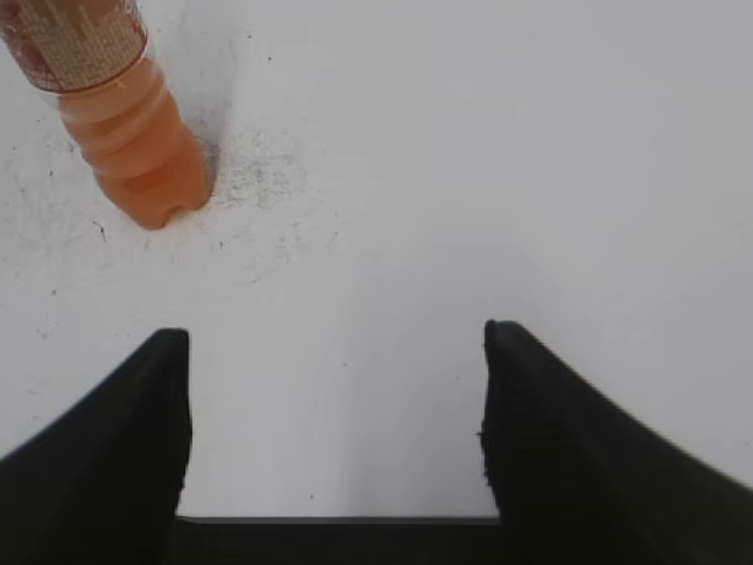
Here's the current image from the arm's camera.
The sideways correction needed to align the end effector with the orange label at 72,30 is 10.3 centimetres left.
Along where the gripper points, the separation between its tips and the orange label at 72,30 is 18.5 centimetres.
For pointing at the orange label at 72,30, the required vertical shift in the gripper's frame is up.
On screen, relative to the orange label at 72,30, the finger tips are lower.
